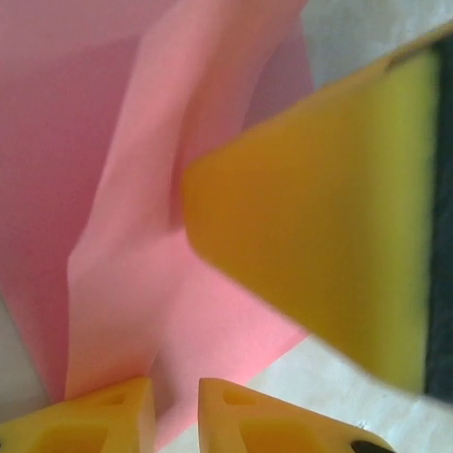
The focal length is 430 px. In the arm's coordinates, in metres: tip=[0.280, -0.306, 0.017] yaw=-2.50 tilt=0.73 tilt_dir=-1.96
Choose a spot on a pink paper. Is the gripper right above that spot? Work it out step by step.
Pink paper: at (18, 69)
Spot straight below the gripper: (162, 389)
Error right in the image ≈ -0.031 m
Error up in the image ≈ 0.066 m
Image right, in the arm's axes = (cos(yaw), sin(yaw)) = (cos(-2.50), sin(-2.50)) = (-0.801, -0.598)
Image up, in the arm's axes = (-sin(yaw), cos(yaw)) = (0.598, -0.801)
Move = error right × image right + error up × image up = -0.031 × (-0.801, -0.598) + 0.066 × (0.598, -0.801) = (0.064, -0.034) m
New position = tip + move = (0.280, -0.306) + (0.064, -0.034) = (0.344, -0.340) m
Length of the move = √(0.064² + (-0.034)²) = 0.072 m
Lined up (within 0.02 m)? 0.072 ≥ 0.02, so no
